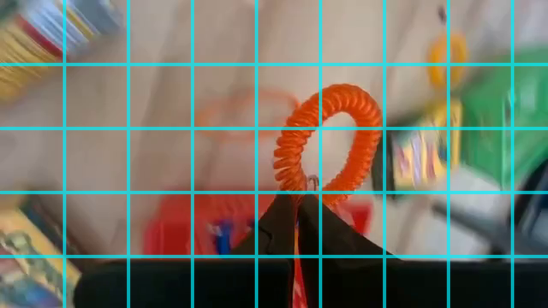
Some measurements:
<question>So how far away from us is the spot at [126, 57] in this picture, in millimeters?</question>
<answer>155</answer>
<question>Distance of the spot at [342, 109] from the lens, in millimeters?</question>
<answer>102</answer>
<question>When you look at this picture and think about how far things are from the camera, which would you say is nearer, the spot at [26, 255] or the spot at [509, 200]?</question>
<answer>spot at [26, 255]</answer>
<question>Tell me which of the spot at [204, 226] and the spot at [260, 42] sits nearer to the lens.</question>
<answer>spot at [204, 226]</answer>
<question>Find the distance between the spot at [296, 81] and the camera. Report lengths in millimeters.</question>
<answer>208</answer>
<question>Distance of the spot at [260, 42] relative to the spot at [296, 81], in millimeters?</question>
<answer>39</answer>
